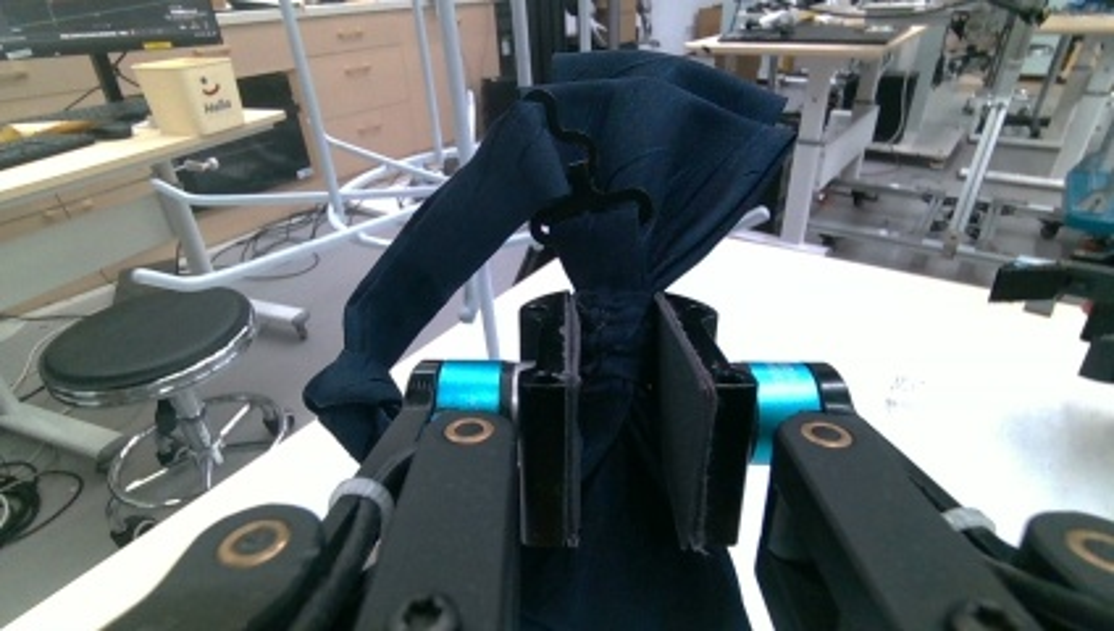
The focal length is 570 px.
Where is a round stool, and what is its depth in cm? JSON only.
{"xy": [153, 345], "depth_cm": 92.4}
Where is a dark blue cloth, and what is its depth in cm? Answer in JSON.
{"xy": [660, 111], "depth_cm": 10.1}
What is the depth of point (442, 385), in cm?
8.4
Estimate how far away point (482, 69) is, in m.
3.26
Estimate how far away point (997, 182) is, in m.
2.62
